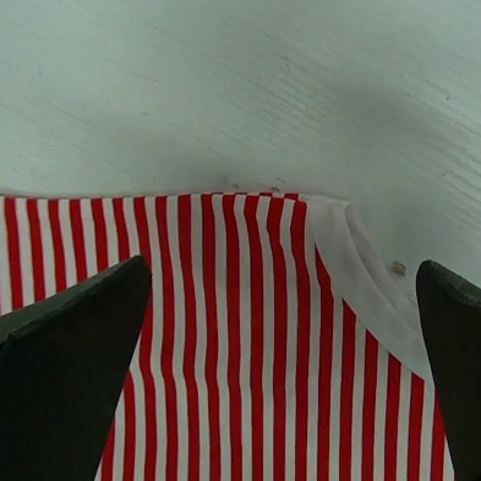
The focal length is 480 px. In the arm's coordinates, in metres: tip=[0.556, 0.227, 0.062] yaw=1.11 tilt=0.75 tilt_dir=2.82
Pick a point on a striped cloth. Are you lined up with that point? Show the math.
Striped cloth: at (267, 393)
Spot straight below the gripper: (295, 249)
Gap right in the image ~ -0.011 m
Gap up in the image ~ -0.061 m
Image right, in the arm's axes = (cos(yaw), sin(yaw)) = (cos(1.11), sin(1.11)) = (0.445, 0.896)
Image up, in the arm's axes = (-sin(yaw), cos(yaw)) = (-0.896, 0.445)
Move = gap right * image right + gap up * image up = -0.011 * (0.445, 0.896) + (-0.061) * (-0.896, 0.445) = (0.050, -0.037) m
Goal = tip + move = (0.556, 0.227) + (0.050, -0.037) = (0.606, 0.190) m
Distance to move = sqrt(0.050**2 + (-0.037)**2) = 0.062 m
Lined up (within 0.02 m)? 0.062 >= 0.02, so no
